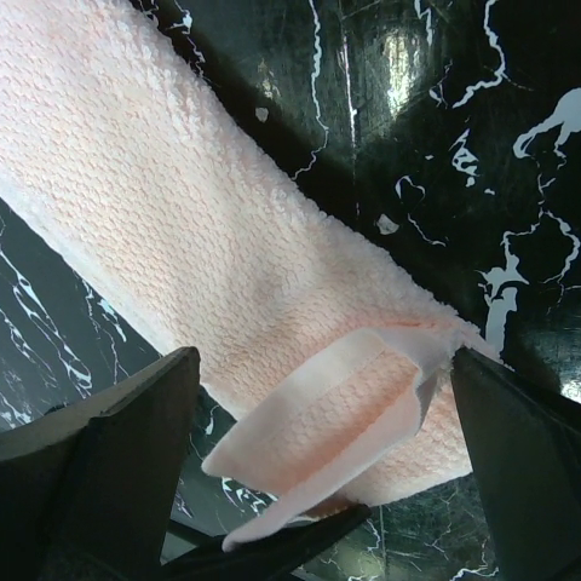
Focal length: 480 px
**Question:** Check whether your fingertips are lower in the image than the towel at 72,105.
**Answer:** Yes.

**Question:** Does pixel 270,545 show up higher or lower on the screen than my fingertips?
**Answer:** In the picture, pixel 270,545 appears lower than the fingertips.

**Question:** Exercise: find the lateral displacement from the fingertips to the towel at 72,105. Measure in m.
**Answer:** The left-right offset of the towel at 72,105 with respect to the end effector is 0.083 meters left.

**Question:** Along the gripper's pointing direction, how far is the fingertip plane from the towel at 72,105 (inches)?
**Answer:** The fingertips would draw even with the towel at 72,105 after a forward move of 2.6 inches.

